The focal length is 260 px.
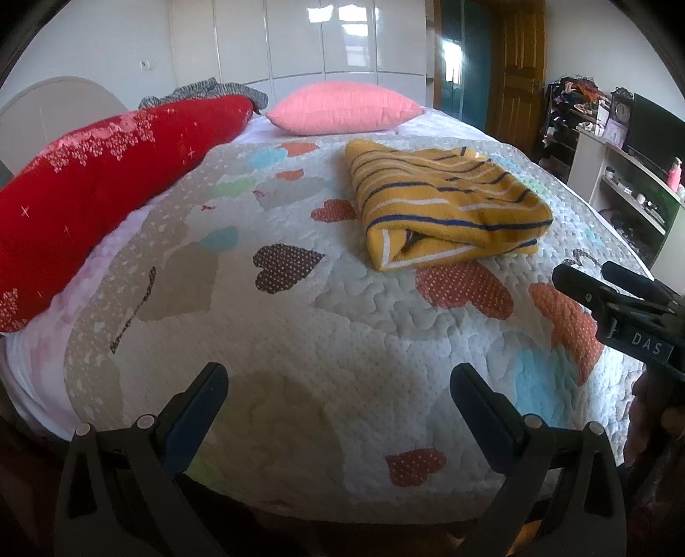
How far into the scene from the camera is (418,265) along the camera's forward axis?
0.729ft

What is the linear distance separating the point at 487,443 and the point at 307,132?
730mm

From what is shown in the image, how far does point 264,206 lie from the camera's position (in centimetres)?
33.9

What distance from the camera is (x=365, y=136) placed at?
567 millimetres

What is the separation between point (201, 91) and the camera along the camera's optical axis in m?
0.813

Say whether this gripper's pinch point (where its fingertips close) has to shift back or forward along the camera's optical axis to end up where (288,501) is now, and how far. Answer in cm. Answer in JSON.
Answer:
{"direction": "back", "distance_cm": 2.3}

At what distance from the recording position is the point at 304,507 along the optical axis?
10.5 centimetres

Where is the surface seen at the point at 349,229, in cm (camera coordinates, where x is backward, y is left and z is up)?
(-28.3, -1.1, 6.3)

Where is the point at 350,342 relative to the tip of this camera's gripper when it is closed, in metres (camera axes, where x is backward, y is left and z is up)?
(-0.045, -0.008, -0.003)

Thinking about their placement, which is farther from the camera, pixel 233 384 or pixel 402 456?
pixel 233 384

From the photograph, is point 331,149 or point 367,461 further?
point 331,149

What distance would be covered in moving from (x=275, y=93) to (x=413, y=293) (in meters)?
2.196

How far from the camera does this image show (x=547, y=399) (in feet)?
0.433

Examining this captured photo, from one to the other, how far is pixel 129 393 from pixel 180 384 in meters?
0.054

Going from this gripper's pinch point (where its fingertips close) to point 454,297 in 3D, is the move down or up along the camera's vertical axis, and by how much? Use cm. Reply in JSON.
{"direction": "up", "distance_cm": 2.6}

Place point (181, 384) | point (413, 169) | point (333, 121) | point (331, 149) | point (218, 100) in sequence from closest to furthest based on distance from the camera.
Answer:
point (181, 384), point (413, 169), point (331, 149), point (333, 121), point (218, 100)

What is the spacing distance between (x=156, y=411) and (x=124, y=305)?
13.7 cm

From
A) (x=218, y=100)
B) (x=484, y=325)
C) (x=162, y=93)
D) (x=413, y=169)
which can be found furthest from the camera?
(x=162, y=93)

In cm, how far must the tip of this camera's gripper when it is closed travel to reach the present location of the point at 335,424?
4.7

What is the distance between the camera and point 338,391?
153mm

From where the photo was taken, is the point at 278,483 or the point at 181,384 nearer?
the point at 278,483

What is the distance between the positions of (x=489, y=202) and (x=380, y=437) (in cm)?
21.3

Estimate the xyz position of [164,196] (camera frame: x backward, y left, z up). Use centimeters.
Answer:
(-41.2, 34.5, 17.9)

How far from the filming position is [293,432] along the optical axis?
136 mm

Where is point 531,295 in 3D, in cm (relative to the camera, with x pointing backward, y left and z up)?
(-19.5, -17.8, -0.8)

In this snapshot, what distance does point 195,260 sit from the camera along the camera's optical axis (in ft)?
0.841

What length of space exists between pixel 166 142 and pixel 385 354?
562mm
